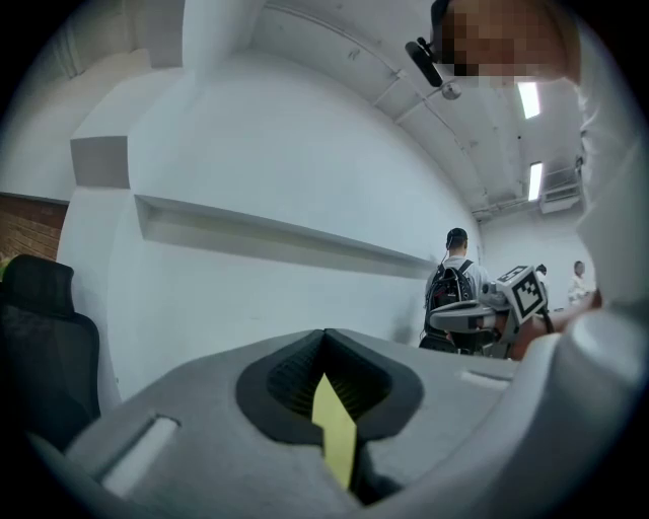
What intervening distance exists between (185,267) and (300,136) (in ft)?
2.914

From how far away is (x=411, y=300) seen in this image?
1.237 meters

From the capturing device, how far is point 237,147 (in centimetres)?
55.5

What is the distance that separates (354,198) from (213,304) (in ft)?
2.975

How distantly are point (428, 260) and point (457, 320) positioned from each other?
4.125 feet

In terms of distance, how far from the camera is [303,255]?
32.11 inches

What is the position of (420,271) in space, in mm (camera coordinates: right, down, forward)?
(938, 136, 1358)

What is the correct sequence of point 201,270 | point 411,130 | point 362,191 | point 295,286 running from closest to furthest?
1. point 201,270
2. point 295,286
3. point 362,191
4. point 411,130

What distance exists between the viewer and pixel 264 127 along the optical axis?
0.623 meters

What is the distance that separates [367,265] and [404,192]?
71.4 centimetres

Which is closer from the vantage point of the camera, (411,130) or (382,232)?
(382,232)

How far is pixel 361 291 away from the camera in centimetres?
97.5

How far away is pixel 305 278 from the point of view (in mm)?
806

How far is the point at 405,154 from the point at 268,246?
63.29 inches

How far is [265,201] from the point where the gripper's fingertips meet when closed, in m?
0.621

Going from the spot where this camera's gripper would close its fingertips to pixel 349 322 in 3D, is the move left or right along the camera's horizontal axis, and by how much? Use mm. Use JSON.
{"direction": "right", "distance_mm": 146}

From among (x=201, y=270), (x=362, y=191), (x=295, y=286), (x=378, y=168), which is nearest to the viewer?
(x=201, y=270)

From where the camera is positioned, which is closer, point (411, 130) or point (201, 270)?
point (201, 270)

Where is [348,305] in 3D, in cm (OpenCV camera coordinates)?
(14.6, 29.9, 91.3)

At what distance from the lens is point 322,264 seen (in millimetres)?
865

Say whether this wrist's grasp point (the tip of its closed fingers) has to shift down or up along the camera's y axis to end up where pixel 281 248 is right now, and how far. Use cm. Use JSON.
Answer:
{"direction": "up", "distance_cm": 9.7}

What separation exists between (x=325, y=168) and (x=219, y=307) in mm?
874

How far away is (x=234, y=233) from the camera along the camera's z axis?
0.663 meters

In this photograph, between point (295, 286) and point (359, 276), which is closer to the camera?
point (295, 286)

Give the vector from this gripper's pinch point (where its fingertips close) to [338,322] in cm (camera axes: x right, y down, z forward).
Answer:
(7.3, 33.6, 75.5)

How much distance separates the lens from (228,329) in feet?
1.957

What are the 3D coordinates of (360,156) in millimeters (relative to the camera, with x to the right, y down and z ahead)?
(248, -698, 934)
